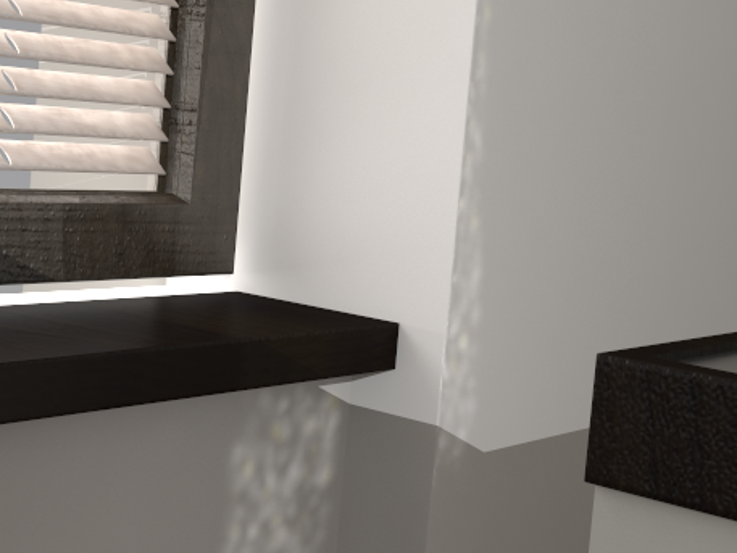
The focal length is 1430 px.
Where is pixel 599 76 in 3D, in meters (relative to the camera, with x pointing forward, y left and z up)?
(1.59, -0.26, 0.22)

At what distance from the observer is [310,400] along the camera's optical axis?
144 centimetres

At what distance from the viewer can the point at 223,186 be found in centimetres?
152

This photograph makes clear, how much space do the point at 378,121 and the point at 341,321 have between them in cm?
21

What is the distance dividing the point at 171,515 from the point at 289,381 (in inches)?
6.4

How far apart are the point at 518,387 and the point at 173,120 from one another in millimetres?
465

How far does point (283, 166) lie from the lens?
1.54 metres

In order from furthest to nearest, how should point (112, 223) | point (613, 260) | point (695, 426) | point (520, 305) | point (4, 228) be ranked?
point (613, 260) > point (520, 305) > point (112, 223) > point (4, 228) > point (695, 426)

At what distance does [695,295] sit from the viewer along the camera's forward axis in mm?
1862

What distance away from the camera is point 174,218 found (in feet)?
4.84

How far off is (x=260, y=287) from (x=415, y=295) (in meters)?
0.21

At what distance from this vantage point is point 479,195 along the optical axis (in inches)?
56.4

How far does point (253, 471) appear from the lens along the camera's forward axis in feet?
4.56

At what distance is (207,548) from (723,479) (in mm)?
869

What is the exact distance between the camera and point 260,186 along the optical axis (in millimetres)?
1562

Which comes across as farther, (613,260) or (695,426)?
(613,260)

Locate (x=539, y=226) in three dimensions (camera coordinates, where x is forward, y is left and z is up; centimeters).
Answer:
(153, -18, 5)

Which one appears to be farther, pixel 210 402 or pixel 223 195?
pixel 223 195

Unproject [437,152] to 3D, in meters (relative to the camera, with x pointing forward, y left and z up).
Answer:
(1.42, -0.07, 0.12)

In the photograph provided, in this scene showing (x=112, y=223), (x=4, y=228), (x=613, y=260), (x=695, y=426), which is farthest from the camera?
(x=613, y=260)

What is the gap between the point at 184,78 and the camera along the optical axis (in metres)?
1.48

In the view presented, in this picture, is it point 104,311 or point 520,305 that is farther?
point 520,305

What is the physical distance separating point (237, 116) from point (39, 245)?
29 cm
